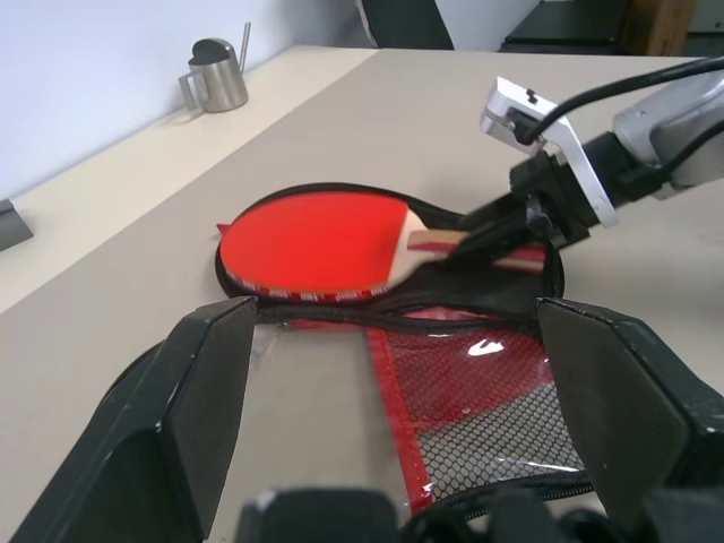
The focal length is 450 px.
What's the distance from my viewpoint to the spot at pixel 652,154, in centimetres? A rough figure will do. The camera sees the spot at pixel 652,154 at a depth of 24 cm.
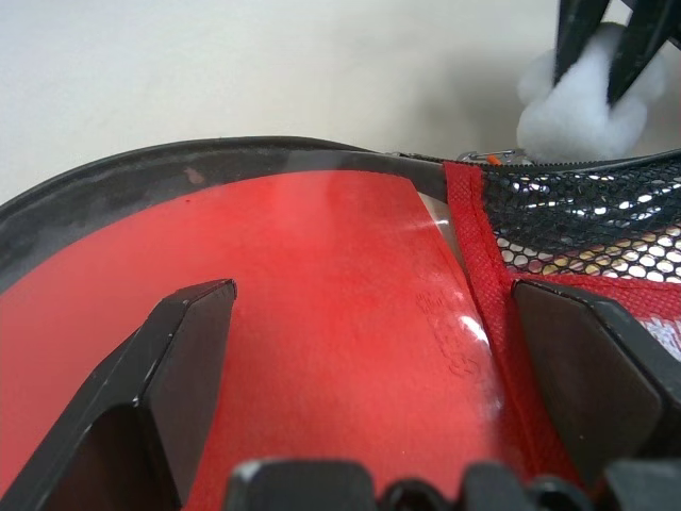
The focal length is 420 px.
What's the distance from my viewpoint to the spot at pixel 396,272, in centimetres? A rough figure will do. The camera sees the spot at pixel 396,272 at a depth of 10 cm.
